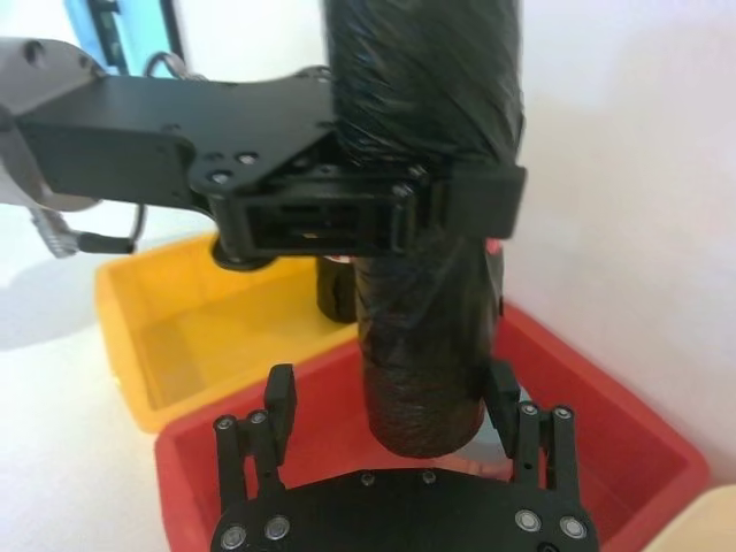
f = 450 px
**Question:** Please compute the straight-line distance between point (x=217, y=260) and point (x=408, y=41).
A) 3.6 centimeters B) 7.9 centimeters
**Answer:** B) 7.9 centimeters

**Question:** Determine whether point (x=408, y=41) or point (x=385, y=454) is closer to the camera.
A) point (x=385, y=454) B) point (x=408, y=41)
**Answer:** B) point (x=408, y=41)

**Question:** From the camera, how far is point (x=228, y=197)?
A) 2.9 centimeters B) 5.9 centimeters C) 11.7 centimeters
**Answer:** C) 11.7 centimeters

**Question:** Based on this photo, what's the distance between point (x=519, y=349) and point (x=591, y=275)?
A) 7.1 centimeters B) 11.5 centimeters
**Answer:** A) 7.1 centimeters

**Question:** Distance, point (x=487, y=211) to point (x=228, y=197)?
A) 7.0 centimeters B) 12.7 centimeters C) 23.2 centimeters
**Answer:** A) 7.0 centimeters

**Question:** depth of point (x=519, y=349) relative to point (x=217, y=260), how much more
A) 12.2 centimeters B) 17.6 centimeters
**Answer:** B) 17.6 centimeters

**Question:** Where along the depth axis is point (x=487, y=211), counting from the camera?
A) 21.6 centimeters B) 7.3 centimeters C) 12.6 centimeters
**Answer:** C) 12.6 centimeters

